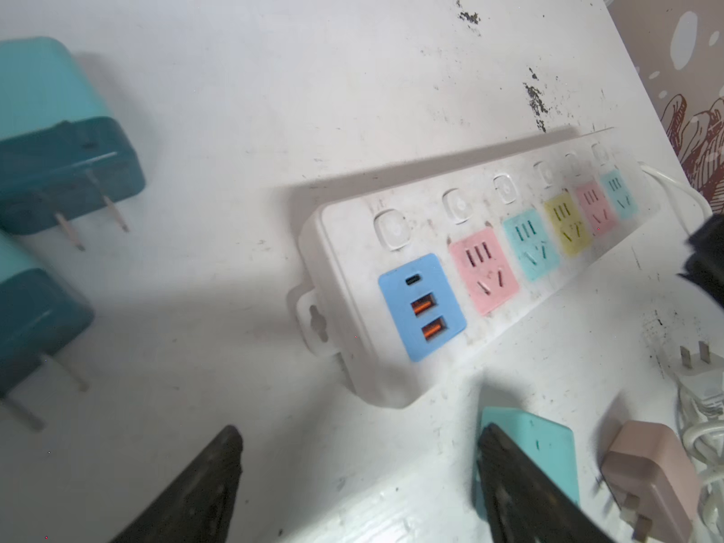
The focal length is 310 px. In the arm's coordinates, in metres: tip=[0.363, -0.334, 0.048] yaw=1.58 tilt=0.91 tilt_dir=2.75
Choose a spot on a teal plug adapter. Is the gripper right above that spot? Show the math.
Teal plug adapter: at (547, 437)
Spot straight below the gripper: (321, 429)
Offset right in the picture ≈ 0.100 m
Offset up in the picture ≈ -0.007 m
Picture right, in the arm's axes = (cos(yaw), sin(yaw)) = (cos(1.58), sin(1.58)) = (-0.009, 1.000)
Picture up, in the arm's axes = (-sin(yaw), cos(yaw)) = (-1.000, -0.009)
Move = offset right × picture right + offset up × picture up = 0.100 × (-0.009, 1.000) + (-0.007) × (-1.000, -0.009) = (0.006, 0.100) m
Target = tip + move = (0.363, -0.334) + (0.006, 0.100) = (0.369, -0.234) m
Length of the move = √(0.006² + 0.100²) = 0.100 m
Lined up (within 0.02 m)? 0.100 ≥ 0.02, so no
